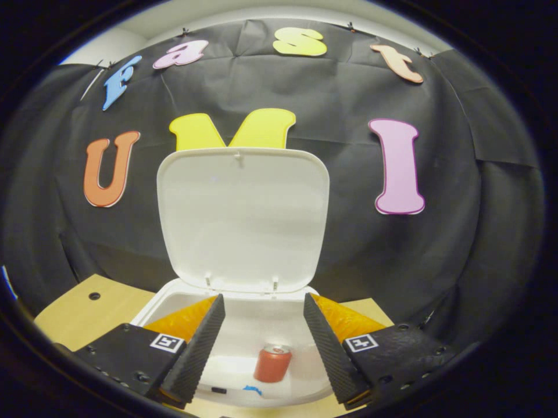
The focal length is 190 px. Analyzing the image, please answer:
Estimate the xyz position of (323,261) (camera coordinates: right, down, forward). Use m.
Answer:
(0.117, 0.154, 0.458)

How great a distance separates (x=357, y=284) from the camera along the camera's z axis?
0.49 m

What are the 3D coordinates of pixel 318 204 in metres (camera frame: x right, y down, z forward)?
(0.041, -0.005, 0.192)

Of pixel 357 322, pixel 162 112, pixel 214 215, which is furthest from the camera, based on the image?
pixel 162 112

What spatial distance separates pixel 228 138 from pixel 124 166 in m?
0.36

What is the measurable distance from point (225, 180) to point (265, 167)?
43 millimetres

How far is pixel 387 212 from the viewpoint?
42.6 centimetres

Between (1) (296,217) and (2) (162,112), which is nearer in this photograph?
(1) (296,217)

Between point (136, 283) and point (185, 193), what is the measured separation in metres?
0.59

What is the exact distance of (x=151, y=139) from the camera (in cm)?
42.0

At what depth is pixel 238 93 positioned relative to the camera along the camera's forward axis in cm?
41.6

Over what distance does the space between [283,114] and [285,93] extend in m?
0.09

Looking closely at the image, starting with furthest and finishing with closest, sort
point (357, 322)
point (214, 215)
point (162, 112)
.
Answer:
1. point (162, 112)
2. point (214, 215)
3. point (357, 322)

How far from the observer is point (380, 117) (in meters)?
0.41

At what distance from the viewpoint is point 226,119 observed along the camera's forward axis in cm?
42.1

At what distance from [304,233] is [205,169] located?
130 mm

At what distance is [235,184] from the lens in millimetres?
183

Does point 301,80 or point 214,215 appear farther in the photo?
point 301,80

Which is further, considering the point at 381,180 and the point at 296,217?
the point at 381,180

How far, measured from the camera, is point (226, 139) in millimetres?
427

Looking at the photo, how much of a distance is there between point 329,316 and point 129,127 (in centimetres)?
72.0

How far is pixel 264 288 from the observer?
21.8 centimetres

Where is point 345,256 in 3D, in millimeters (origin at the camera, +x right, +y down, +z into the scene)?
(178, 140, 458)
